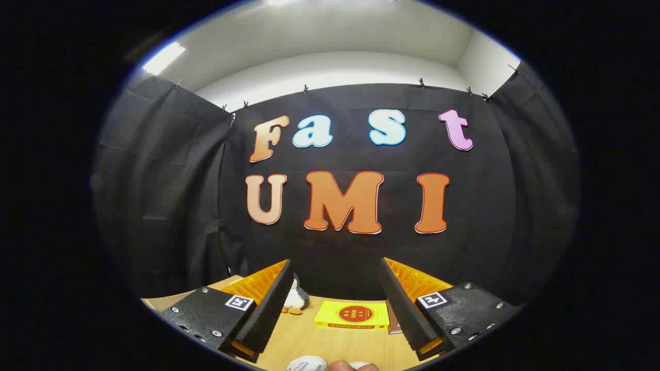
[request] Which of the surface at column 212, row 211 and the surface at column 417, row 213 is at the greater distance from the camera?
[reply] The surface at column 212, row 211.
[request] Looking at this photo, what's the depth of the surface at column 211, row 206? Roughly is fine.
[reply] 94 centimeters.
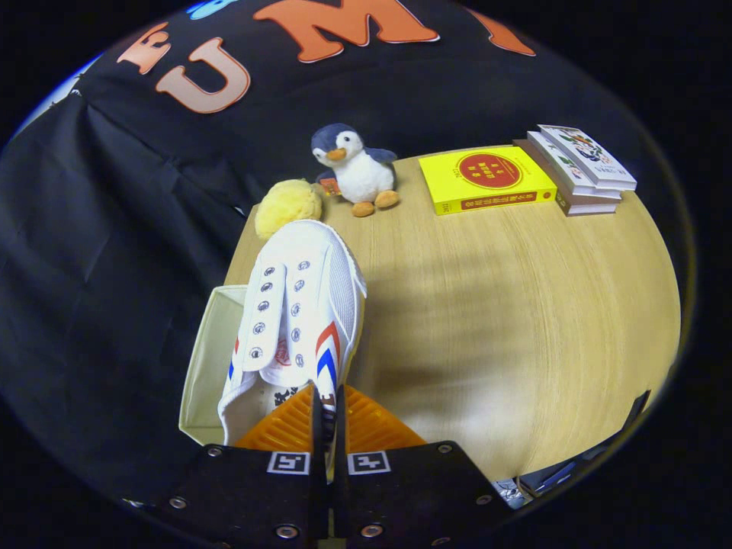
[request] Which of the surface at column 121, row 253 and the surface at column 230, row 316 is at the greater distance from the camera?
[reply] The surface at column 121, row 253.
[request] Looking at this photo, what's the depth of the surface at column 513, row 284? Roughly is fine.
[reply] 35 centimeters.
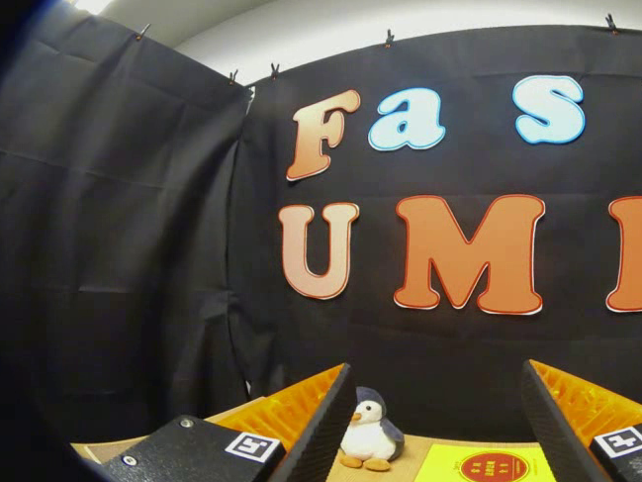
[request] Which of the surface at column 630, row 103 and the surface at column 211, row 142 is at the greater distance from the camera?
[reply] The surface at column 211, row 142.
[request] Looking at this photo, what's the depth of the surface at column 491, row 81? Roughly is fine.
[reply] 71 centimeters.
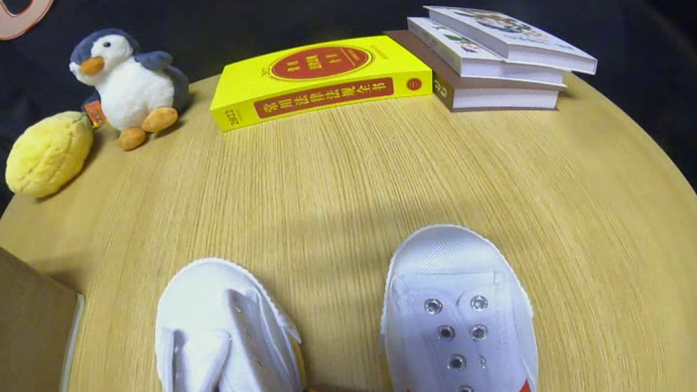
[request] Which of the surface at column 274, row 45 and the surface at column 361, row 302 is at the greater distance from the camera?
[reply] The surface at column 274, row 45.
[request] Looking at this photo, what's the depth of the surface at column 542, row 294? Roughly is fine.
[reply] 19 centimeters.
